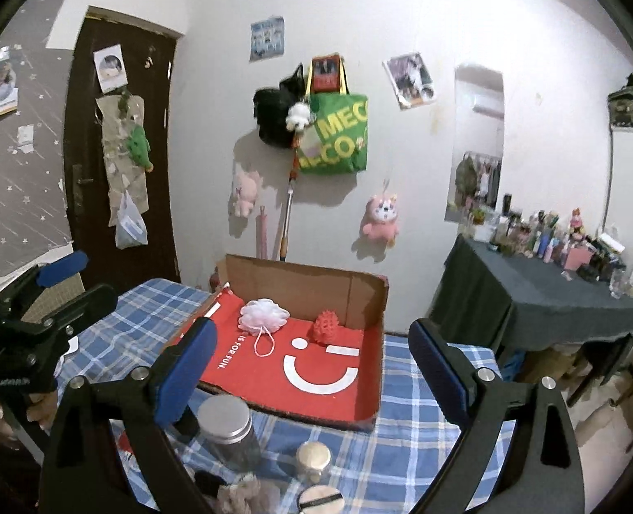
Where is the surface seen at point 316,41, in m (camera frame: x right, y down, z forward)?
(0.009, -1.146, 0.991)

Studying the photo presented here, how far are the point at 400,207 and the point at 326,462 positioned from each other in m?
1.21

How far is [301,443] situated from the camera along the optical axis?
0.29 metres

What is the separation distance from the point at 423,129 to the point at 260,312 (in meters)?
1.14

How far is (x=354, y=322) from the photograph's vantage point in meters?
0.54

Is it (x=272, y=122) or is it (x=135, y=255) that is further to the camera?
(x=135, y=255)

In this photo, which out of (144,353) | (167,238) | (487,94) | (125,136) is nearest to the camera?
(144,353)

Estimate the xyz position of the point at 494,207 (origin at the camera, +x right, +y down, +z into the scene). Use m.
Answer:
(0.959, -0.259, 1.103)

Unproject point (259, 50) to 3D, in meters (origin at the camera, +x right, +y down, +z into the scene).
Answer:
(-0.319, -1.175, 1.066)

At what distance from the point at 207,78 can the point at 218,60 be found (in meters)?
0.13

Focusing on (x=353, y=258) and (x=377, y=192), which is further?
(x=353, y=258)

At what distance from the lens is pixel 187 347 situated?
84 millimetres

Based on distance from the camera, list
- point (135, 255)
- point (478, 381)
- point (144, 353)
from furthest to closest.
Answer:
point (135, 255) > point (144, 353) > point (478, 381)

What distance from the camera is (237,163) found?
4.461 ft

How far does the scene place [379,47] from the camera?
0.94 metres

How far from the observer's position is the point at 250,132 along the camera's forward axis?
1275 millimetres

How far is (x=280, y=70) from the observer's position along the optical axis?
1099 millimetres

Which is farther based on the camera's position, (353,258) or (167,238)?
(167,238)

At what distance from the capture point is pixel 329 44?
98.8cm

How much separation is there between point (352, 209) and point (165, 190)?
4.189 feet

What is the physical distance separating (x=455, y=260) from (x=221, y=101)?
5.244 ft

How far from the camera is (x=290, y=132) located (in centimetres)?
106.2

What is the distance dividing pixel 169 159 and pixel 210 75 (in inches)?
25.57
